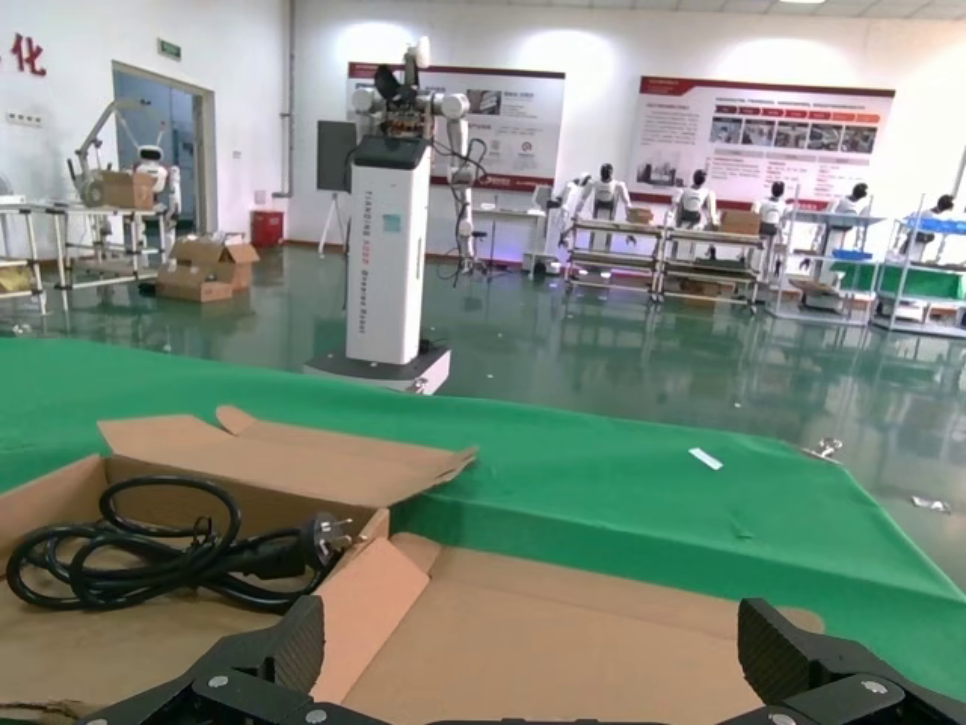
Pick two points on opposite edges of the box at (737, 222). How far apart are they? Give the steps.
True span ≈ 36.1 cm
Endpoints: (721, 220), (760, 225)
Span in the image = sqrt((760 - 721)^2 + (225 - 220)^2) = 39 px
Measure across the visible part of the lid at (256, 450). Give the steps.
True span ≈ 32.4 cm
Endpoints: (100, 423), (442, 483)
Span in the image = sqrt((442 - 100)^2 + (483 - 423)^2) = 347 px
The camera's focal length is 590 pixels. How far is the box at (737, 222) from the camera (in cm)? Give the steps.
Distance = focal length * true span / span in the image = 590 * 36.1 / 39 = 546.1 cm
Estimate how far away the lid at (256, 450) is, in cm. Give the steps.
Distance = focal length * true span / span in the image = 590 * 32.4 / 347 = 55.1 cm
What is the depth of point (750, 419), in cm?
309.7
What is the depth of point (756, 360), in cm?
418.2
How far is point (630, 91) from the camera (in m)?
6.131
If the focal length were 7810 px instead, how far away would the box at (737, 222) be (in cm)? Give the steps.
Distance = focal length * true span / span in the image = 7810 * 36.1 / 39 = 7229.3 cm
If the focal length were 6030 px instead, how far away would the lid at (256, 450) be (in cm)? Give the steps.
Distance = focal length * true span / span in the image = 6030 * 32.4 / 347 = 563.0 cm
